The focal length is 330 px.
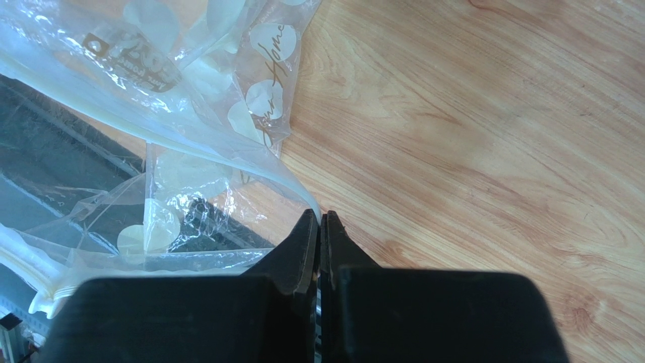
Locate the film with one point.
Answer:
[189, 114]

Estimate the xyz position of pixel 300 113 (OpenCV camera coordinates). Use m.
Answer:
(-0.014, -0.051, 0.248)

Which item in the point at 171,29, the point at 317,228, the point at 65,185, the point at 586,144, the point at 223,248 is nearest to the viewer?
the point at 317,228

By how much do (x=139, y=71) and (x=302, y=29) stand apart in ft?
0.445

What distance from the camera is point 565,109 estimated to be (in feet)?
0.622

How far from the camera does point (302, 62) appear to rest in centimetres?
23.0

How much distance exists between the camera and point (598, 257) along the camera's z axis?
0.722 feet

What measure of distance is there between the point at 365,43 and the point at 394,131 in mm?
63

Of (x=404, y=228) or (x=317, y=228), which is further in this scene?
(x=404, y=228)

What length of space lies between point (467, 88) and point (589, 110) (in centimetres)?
6.7

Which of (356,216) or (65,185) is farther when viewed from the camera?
(65,185)

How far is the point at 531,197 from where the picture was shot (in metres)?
0.217

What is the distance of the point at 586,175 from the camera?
201mm

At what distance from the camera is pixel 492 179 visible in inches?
8.70

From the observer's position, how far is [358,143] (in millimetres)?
243

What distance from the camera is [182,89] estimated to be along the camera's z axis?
0.250 m

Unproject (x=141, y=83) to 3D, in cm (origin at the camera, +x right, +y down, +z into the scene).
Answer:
(-13.9, -7.6, 25.4)

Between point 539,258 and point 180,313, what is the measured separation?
270 mm

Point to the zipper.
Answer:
[91, 95]
